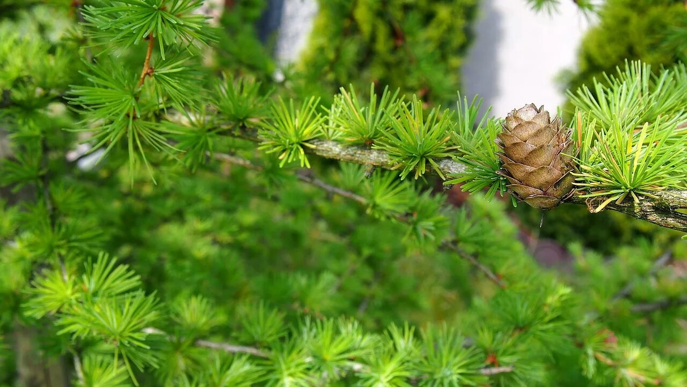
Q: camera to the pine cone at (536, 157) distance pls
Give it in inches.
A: around 6.3 in
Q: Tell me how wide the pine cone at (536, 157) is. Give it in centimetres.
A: around 2.2 cm
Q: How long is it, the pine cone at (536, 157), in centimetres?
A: around 3.1 cm
